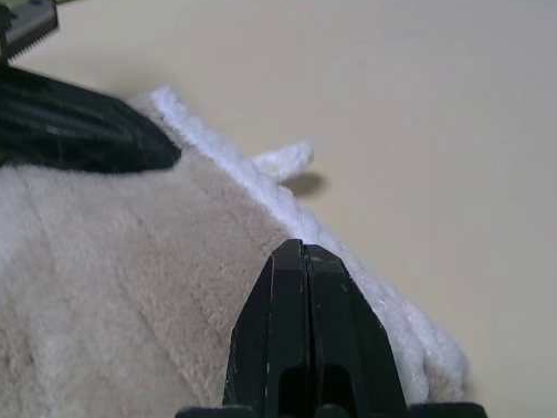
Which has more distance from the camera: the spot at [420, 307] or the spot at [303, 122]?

the spot at [303, 122]

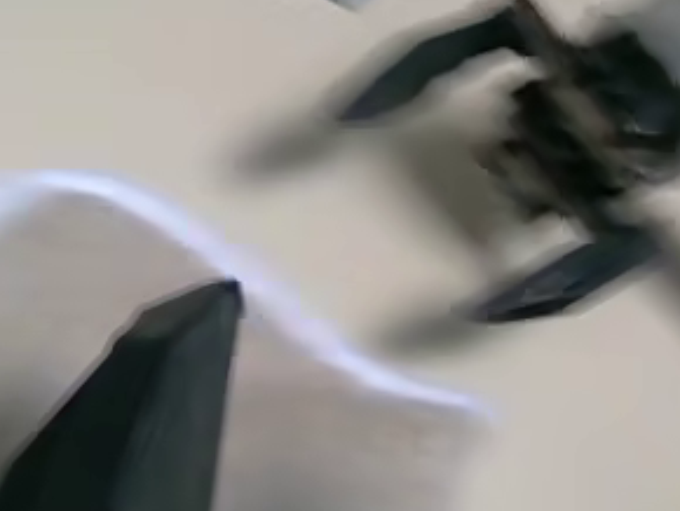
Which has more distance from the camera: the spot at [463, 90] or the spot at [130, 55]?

the spot at [463, 90]

